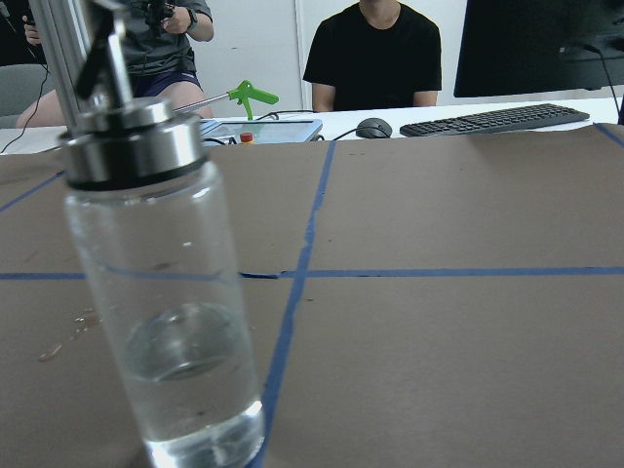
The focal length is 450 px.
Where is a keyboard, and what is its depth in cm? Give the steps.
Location: (527, 117)
Edge pixels: (405, 135), (577, 110)
Span in the image = sqrt((577 - 405)**2 + (135 - 110)**2) = 174 px
Real span ~ 43.9 cm
Distance = focal length * real span / span in the image = 450 * 43.9 / 174 = 113.5 cm
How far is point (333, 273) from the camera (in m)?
0.377
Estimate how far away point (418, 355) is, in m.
0.284
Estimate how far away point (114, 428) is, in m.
0.249
